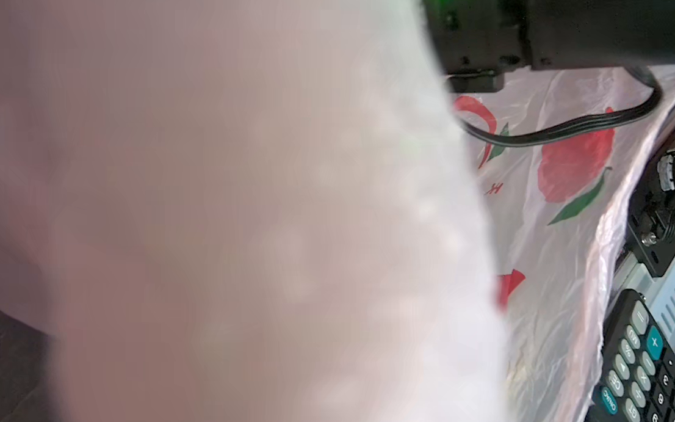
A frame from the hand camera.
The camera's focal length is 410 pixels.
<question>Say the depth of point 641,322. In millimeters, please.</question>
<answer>Roughly 298 millimeters</answer>
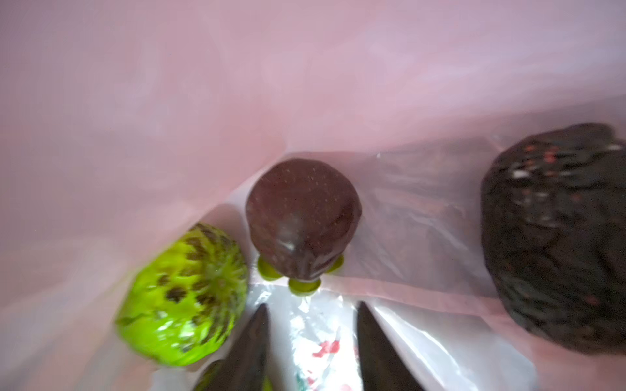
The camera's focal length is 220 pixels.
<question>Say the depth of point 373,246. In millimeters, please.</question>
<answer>Roughly 135 millimeters</answer>
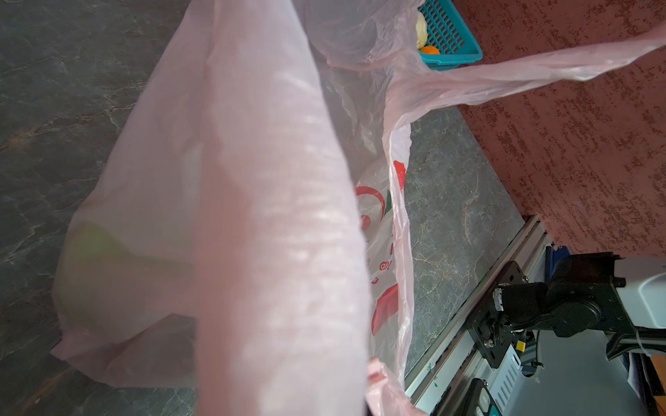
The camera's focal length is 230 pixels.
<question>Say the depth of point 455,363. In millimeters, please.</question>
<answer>Roughly 319 millimeters</answer>
